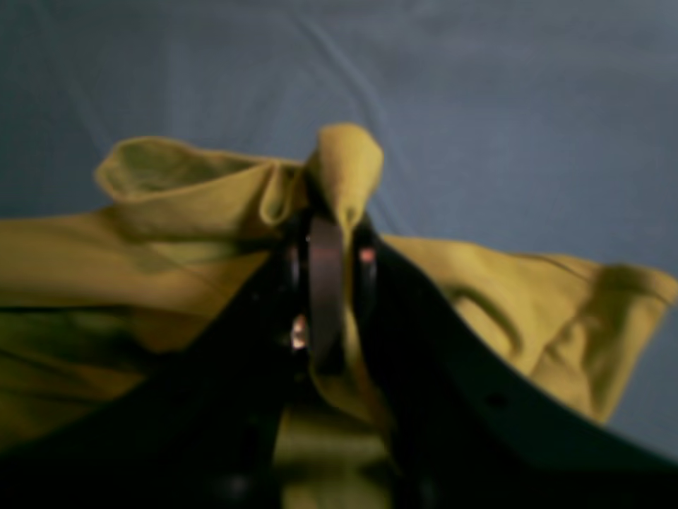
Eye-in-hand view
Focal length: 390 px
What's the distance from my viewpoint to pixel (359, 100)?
210 mm
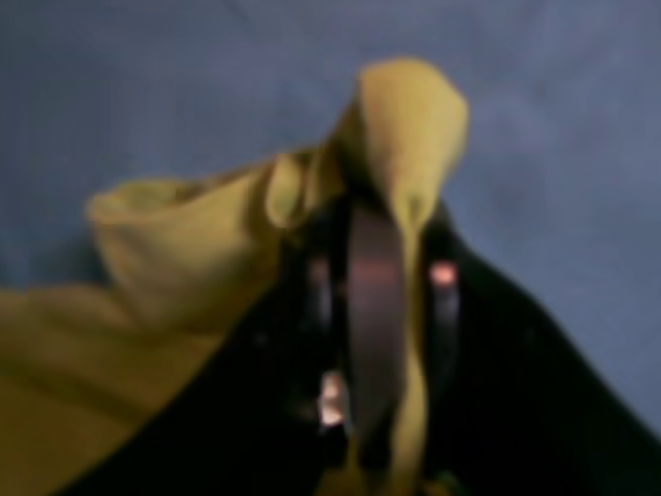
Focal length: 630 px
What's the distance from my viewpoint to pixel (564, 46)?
192 mm
